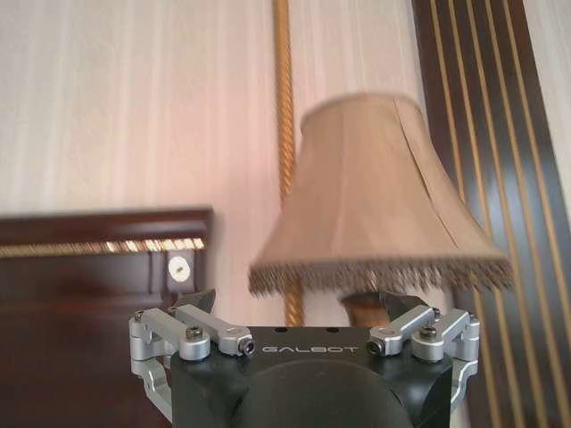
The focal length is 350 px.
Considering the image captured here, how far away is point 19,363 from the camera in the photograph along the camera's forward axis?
0.787 meters

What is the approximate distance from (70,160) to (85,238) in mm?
255

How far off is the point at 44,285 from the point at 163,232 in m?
0.312

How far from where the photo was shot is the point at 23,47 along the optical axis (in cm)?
102.2

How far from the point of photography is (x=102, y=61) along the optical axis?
1012 mm

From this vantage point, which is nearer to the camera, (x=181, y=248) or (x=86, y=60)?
(x=181, y=248)

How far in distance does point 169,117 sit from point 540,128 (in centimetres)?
103.7

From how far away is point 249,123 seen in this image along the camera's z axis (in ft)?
3.146

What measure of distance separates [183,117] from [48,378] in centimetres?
71.4

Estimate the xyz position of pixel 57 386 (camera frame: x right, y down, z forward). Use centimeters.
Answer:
(-50.4, 38.4, 78.1)

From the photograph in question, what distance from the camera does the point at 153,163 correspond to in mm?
935

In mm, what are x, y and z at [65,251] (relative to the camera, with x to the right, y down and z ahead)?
(-513, 83, 825)

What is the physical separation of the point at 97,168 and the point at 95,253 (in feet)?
0.814

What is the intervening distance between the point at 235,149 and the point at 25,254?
1.866 feet

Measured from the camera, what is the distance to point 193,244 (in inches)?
32.12

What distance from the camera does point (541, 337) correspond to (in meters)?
0.861

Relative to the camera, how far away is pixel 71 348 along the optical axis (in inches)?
31.25

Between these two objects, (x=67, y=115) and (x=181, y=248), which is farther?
(x=67, y=115)

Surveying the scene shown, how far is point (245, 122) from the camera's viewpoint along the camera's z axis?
0.960 metres

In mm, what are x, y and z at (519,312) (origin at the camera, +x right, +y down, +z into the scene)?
(595, 241, 868)
